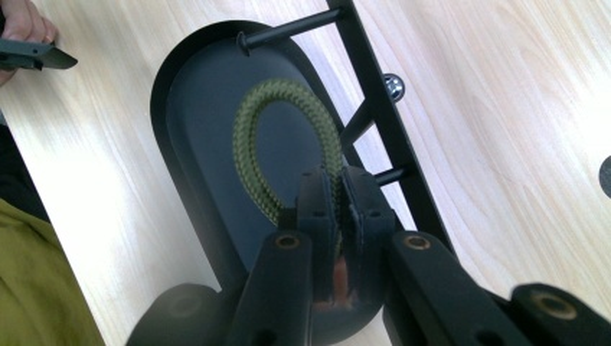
Q: What depth does the camera see pixel (28,240) at, in cm? A rough figure will do.
A: 34 cm
Q: Tell me if pixel (422,139) is nearer to the camera than 60 cm. (yes/no)
A: Yes
Q: From this vantage point, how far off is pixel (113,48), in cm? A rough figure will do.
A: 30 cm
